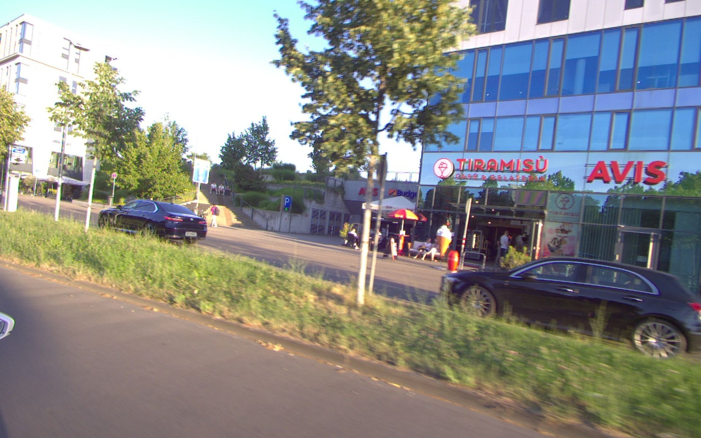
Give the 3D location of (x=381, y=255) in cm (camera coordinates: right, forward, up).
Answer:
(153, 1862, -133)

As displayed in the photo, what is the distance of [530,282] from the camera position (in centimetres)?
654

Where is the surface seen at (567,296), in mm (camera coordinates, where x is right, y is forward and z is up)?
(3704, 6209, -1128)

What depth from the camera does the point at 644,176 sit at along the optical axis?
14.7 metres

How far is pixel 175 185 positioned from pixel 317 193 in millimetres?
13463

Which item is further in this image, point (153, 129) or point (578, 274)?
point (153, 129)

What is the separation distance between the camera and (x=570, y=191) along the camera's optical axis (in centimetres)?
1598

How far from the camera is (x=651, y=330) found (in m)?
5.76

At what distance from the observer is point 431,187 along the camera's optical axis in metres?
19.3

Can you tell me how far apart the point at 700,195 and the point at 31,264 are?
20.6 metres

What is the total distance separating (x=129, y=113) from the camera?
11.7m

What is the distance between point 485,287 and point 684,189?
12.8 metres

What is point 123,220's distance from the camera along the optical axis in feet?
46.4

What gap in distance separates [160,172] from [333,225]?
54.9 ft

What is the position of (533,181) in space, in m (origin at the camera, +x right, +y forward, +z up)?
(8.47, 16.77, 2.10)

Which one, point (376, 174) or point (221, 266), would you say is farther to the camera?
point (221, 266)

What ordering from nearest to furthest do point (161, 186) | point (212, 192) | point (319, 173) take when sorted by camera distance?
point (161, 186) → point (212, 192) → point (319, 173)

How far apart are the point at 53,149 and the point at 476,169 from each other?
67.4 meters

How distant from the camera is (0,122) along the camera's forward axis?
17.3m

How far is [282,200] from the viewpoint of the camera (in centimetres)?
2972

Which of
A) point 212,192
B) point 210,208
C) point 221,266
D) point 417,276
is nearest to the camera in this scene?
point 221,266

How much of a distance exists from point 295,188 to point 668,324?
32.0 metres

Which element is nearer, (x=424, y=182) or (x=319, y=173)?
(x=424, y=182)
